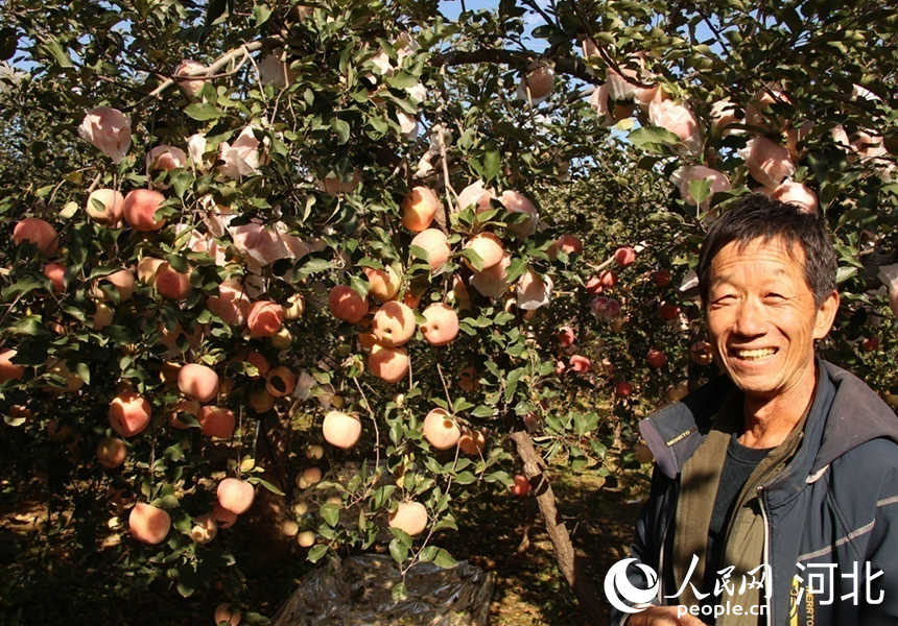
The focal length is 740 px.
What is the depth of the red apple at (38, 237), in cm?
172.8
